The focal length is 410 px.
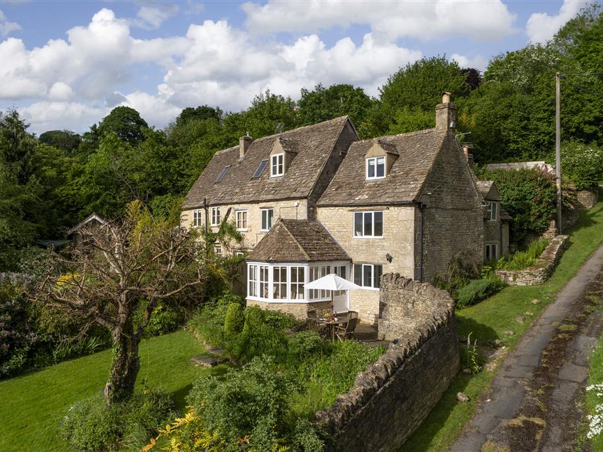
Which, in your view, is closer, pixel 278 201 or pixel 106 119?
pixel 278 201

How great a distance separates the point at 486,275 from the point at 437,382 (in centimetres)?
1269

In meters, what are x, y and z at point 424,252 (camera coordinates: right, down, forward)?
(6.02, 1.29, 20.51)

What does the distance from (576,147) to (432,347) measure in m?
33.3

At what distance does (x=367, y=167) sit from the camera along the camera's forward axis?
2277 centimetres

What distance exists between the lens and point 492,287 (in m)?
22.2

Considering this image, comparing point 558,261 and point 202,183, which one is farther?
point 202,183

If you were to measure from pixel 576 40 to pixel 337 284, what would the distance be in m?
56.7

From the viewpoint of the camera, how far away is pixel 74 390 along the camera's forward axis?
13.6 metres

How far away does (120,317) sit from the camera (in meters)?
11.0

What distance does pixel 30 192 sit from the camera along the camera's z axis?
32010 mm

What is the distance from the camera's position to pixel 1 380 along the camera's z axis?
15.1 m

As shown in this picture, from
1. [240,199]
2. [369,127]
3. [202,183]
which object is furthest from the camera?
[369,127]

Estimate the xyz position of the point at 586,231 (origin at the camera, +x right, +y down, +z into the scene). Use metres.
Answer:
(20.71, 0.42, 30.86)

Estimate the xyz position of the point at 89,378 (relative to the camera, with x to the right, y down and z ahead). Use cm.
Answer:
(-766, 552, 1461)

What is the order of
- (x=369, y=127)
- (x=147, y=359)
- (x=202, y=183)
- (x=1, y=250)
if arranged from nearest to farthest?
(x=147, y=359), (x=1, y=250), (x=202, y=183), (x=369, y=127)

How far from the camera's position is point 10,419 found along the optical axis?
1198cm

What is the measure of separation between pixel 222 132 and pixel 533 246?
1447 inches

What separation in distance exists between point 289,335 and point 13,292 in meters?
11.6

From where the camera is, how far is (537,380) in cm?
1329

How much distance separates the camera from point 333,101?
5474cm

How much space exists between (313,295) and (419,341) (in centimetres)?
920

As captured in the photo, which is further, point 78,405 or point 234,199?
point 234,199
